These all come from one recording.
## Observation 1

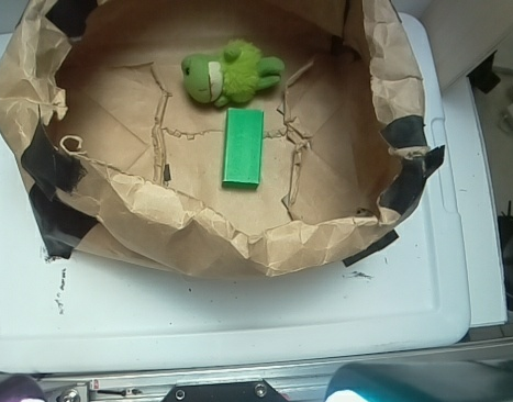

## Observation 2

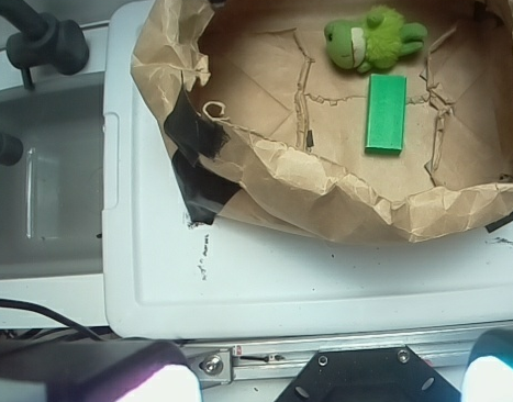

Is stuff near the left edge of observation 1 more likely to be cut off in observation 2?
no
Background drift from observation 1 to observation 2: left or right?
right
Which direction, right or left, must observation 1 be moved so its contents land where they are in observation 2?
right
